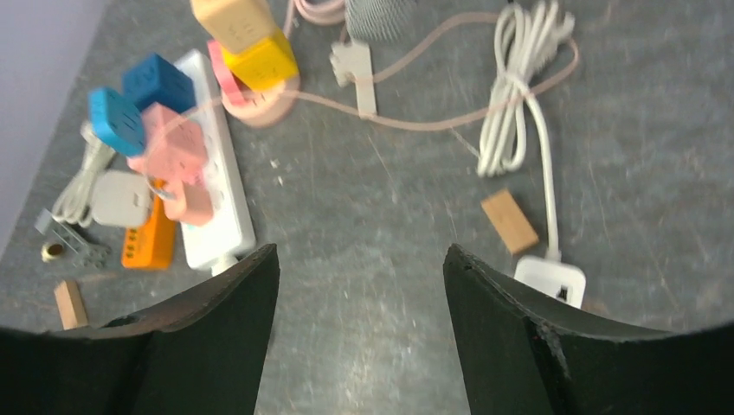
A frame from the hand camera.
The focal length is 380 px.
With image x growing to the right, if the target is the pink adapter at [260, 110] and the gripper is at the white adapter at [556, 278], is the error (target x minus gripper x) positive or negative?
negative
If the arm drove the camera straight at either of the pink adapter at [260, 110] or the white adapter at [556, 278] at the same speed, which would leave less time to stop before impact?
the white adapter
If the white adapter at [556, 278] and the pink adapter at [260, 110] were lined up directly in front of the lens without changing how far each is from it, which would stay fully visible, the pink adapter at [260, 110] or the white adapter at [556, 278]?
the white adapter
To crop away whatever lies beyond the white adapter at [556, 278], on the side opposite the pink adapter at [260, 110], which edge of the image would you trim, left or right?
right
Cropping slivers off the image's lower edge, which object is lost sooner, the wooden block at [518, 235] or the pink adapter at [260, 110]?
the wooden block
